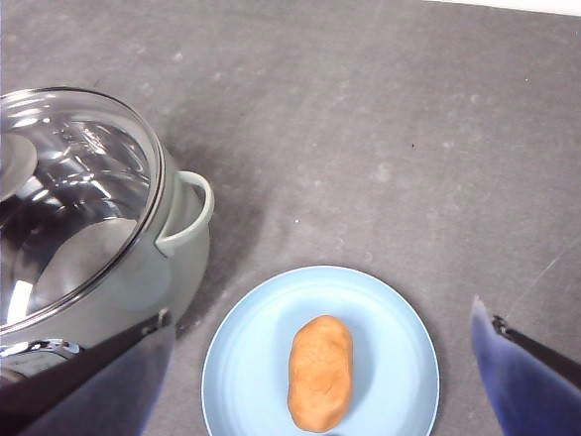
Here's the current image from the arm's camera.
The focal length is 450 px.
tool-frame planar gripper move to the plate at (389, 420) (centimetres; positive means left and down): -5.4, 20.5
the potato forward offset from the fingertips along the gripper's axis (centimetres): 17.3
L/R of the lid w.r.t. gripper: left
the potato sideways correction (centimetres; use signs: + is left): 0.3
Image up/down needed from the tool axis for the potato: down
